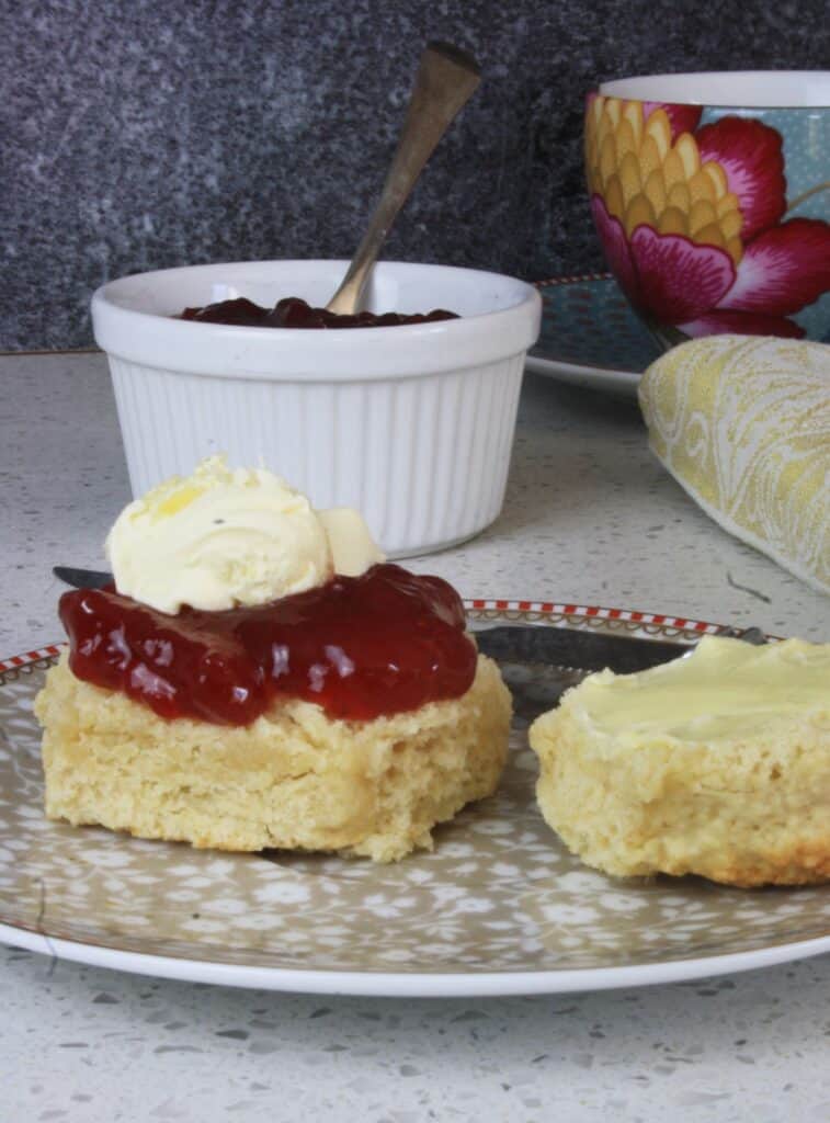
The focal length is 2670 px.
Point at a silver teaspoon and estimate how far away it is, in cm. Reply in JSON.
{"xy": [411, 155], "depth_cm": 59.7}
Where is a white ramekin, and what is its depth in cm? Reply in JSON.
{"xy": [328, 388], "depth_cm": 52.7}
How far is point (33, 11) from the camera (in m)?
0.68
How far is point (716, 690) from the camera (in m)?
0.39
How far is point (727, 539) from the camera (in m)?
0.57
